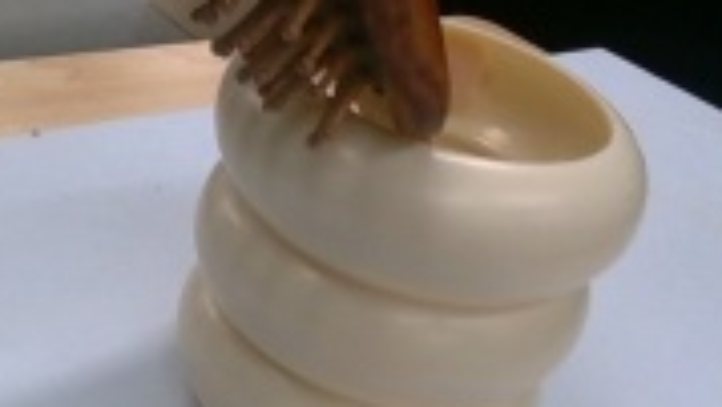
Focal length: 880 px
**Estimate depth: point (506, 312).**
0.198 metres

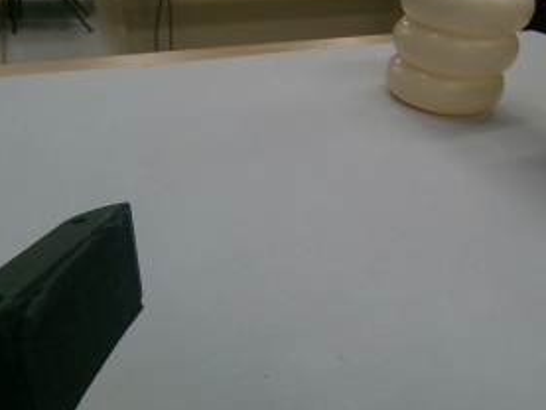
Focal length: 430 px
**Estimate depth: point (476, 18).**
0.302 metres

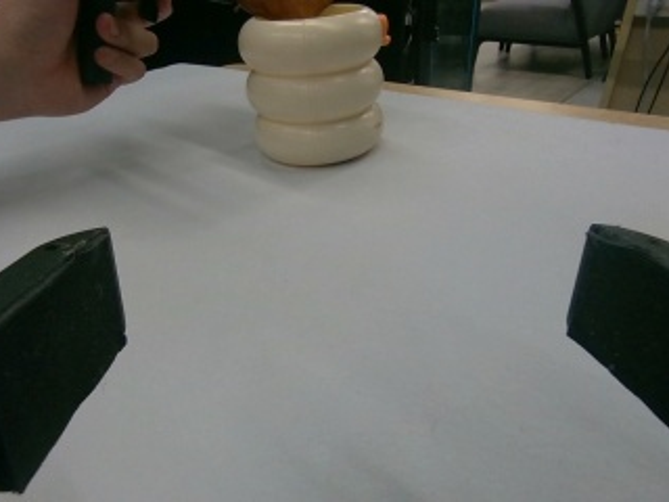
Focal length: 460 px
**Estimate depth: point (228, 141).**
0.398 metres

